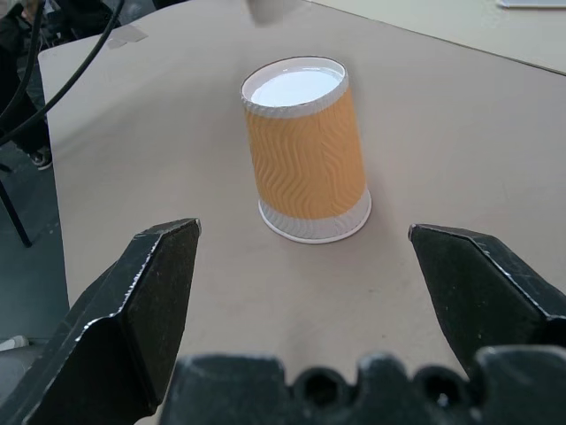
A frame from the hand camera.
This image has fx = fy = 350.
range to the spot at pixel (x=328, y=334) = 16 cm
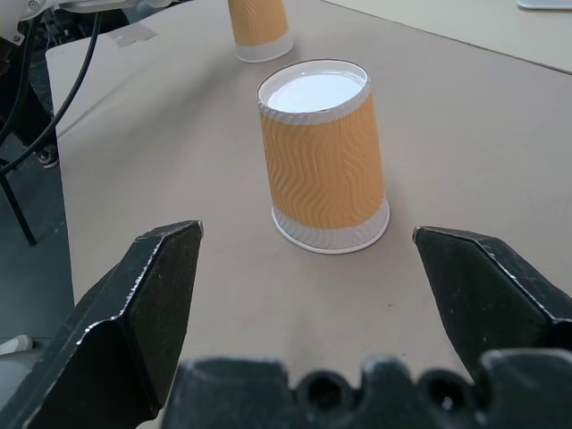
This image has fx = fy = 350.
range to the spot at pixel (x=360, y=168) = 16 cm
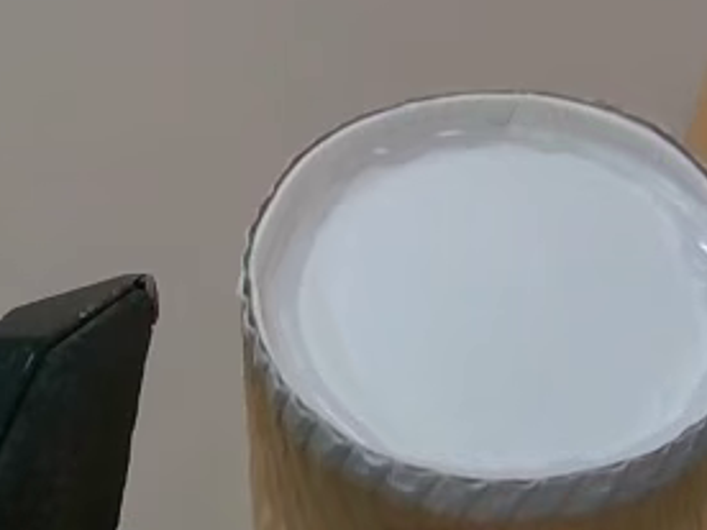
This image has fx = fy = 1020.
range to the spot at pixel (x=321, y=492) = 10 cm
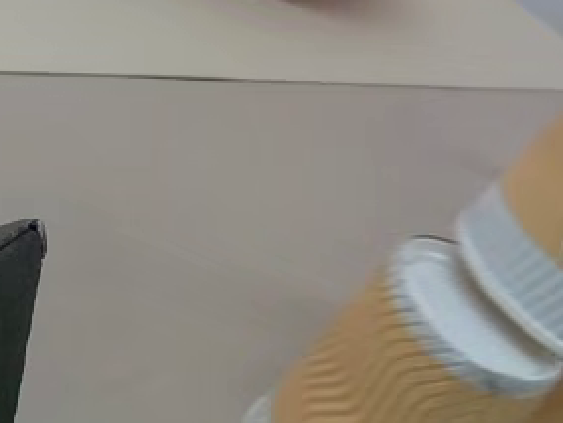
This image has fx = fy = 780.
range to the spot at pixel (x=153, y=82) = 39 cm
